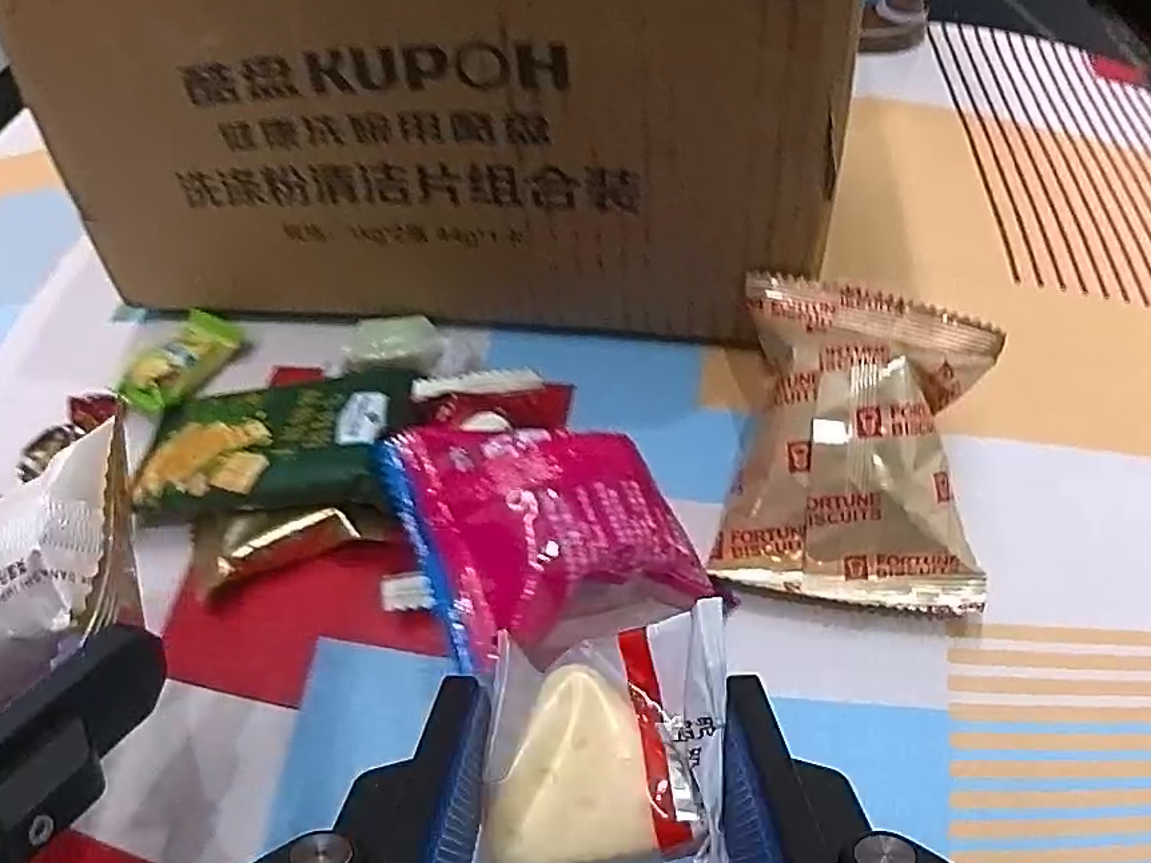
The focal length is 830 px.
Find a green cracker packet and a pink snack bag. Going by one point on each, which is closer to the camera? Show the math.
Green cracker packet: at (287, 446), depth: about 20.1 cm
Pink snack bag: at (546, 537), depth: about 16.0 cm
Depths: 16.0 < 20.1
Closer: pink snack bag
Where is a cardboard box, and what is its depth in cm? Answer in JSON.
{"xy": [488, 48], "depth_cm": 16.5}
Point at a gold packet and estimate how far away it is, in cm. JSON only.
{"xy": [242, 544], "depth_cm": 19.5}
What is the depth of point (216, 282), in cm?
24.0
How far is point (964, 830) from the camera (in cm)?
15.7
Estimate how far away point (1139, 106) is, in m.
0.33
